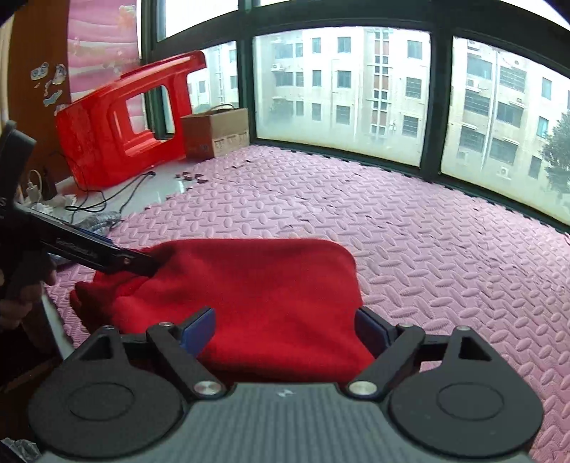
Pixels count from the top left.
Operator: Which has the larger depth value, the point at (291, 268) or the point at (262, 308)?
Robot: The point at (291, 268)
Operator: The point at (454, 282): less than 100 mm from camera? Answer yes or no.
Robot: No
Operator: Estimate the true distance between the point at (472, 147) and the point at (432, 123).
Robot: 127 mm
